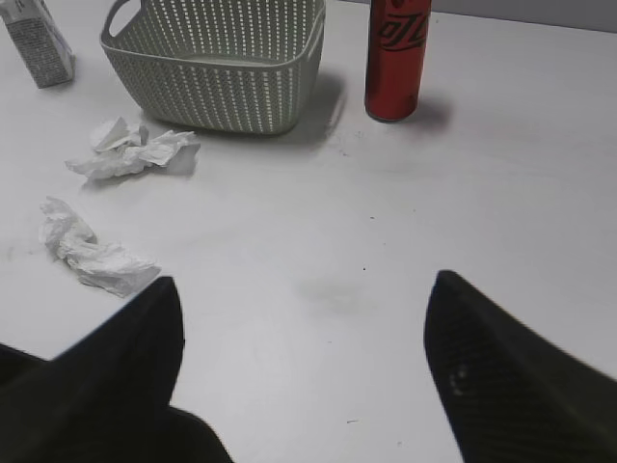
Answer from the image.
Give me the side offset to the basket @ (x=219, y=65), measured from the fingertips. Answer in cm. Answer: left: 6.5 centimeters
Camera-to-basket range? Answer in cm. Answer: 38.9 centimeters
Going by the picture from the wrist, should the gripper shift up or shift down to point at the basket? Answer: up
